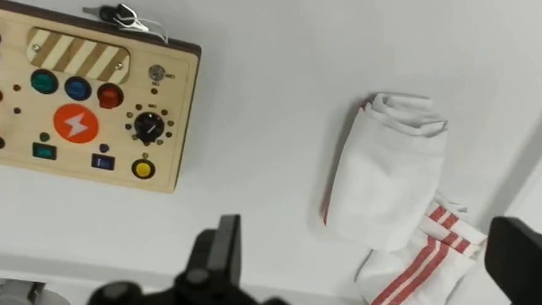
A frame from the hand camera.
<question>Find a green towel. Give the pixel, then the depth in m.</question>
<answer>This photo doesn't show any green towel.</answer>
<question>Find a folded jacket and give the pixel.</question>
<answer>This photo doesn't show any folded jacket.</answer>
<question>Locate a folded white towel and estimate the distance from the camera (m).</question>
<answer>x=387, y=171, 0.46 meters</answer>
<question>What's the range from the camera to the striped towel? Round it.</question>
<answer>0.55 meters.</answer>
